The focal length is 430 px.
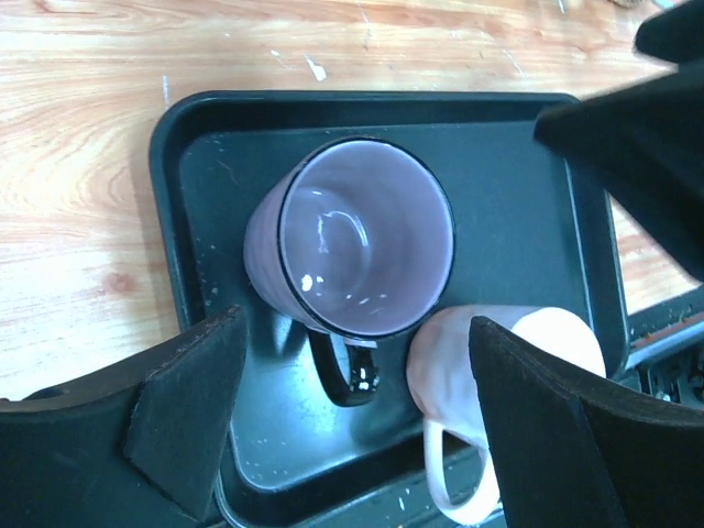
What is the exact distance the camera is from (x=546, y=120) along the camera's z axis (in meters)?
0.150

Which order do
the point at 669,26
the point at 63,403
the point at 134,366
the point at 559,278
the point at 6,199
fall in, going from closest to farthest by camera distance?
the point at 63,403 → the point at 134,366 → the point at 669,26 → the point at 6,199 → the point at 559,278

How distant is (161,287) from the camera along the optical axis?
228mm

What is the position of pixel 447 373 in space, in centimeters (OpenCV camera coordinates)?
(4.9, 5.8, 23.7)

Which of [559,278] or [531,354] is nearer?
[531,354]

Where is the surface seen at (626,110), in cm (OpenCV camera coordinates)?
(7.6, -4.5, 12.1)

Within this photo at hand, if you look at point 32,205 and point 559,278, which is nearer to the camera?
point 32,205

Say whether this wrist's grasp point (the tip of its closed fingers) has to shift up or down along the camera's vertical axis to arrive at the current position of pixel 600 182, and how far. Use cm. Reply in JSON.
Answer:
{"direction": "up", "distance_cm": 4.8}

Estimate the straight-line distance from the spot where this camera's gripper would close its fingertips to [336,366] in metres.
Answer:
0.060

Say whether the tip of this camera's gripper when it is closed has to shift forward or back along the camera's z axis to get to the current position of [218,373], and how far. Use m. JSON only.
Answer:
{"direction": "back", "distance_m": 0.030}

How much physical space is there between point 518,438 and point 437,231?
0.122 m

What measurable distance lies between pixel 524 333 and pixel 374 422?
4.66 inches

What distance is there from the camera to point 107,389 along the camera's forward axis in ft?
0.249

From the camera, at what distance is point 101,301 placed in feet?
0.708

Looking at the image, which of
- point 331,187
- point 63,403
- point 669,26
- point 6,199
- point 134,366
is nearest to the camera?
point 63,403

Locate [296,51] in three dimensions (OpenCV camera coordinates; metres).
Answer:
(-0.039, -0.135, 0.265)

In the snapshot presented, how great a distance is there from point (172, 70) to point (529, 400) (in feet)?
0.790

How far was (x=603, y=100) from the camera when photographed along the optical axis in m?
0.126

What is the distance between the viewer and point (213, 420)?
116 millimetres

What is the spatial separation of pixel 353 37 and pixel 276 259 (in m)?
0.189

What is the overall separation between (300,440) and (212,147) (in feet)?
0.587

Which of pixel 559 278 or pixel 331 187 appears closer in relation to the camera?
pixel 331 187

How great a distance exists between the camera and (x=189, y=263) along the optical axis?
8.97 inches

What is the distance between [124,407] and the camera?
7.2cm

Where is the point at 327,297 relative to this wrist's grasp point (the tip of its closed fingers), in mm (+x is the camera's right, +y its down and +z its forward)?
(-19, 0, 118)

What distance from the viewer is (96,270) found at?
0.706 ft

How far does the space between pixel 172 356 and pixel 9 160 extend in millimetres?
176
